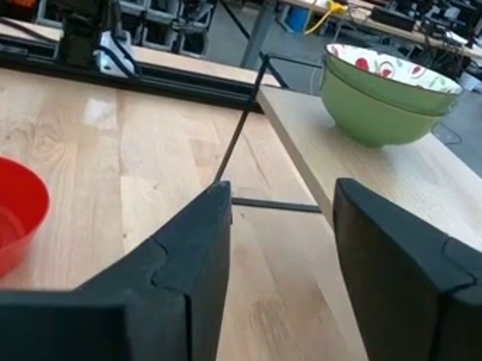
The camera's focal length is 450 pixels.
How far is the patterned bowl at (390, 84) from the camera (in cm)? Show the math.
Actual size ≈ 10.0 cm
Edges: (327, 59), (453, 101)
Apparent size = √((453 − 327)² + (101 − 59)²) = 133 px
Depth = focal length × actual size / apparent size = 450 × 10.0 / 133 = 33.8 cm
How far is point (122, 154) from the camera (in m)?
0.528
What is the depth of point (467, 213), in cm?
35.0
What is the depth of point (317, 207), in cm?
55.4
